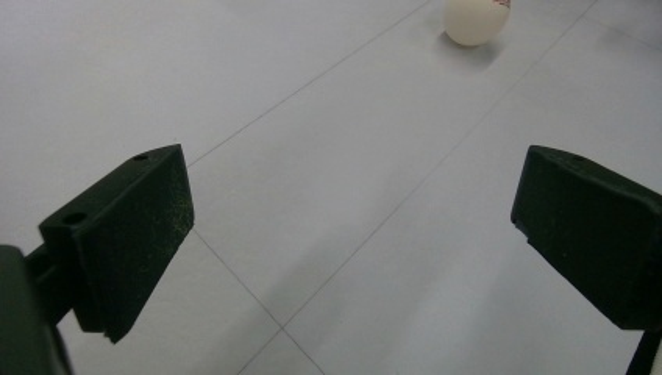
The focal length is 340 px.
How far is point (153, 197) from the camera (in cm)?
7.6
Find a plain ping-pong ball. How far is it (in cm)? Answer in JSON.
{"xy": [475, 17], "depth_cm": 20.3}
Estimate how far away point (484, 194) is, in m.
0.171
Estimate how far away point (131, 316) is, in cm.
6.8
